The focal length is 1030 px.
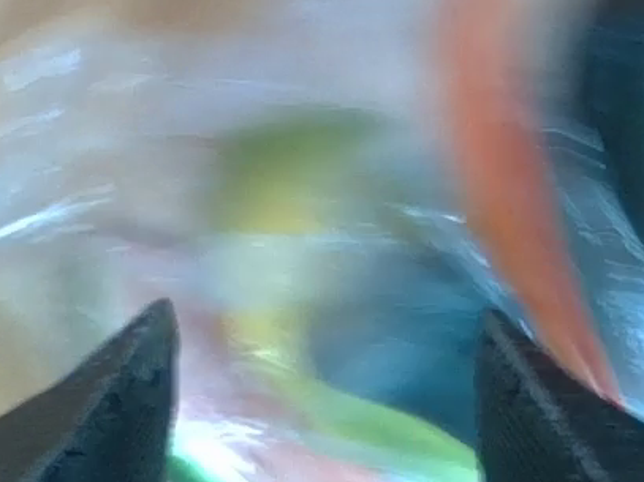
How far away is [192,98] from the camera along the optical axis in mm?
275

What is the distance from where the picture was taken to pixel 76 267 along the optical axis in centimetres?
27.2

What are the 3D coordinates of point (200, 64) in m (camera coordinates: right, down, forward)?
(-0.033, -0.048, 0.274)

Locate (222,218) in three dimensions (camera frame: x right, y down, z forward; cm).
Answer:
(-2.7, -0.6, 28.3)

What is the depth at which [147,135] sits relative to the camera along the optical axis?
27.2 centimetres

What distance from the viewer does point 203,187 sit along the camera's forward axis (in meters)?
0.283

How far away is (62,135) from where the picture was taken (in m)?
0.261

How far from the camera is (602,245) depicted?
143 mm

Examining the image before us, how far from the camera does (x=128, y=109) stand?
0.877 feet

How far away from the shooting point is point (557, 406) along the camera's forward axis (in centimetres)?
10.7

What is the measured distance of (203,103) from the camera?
0.277 metres
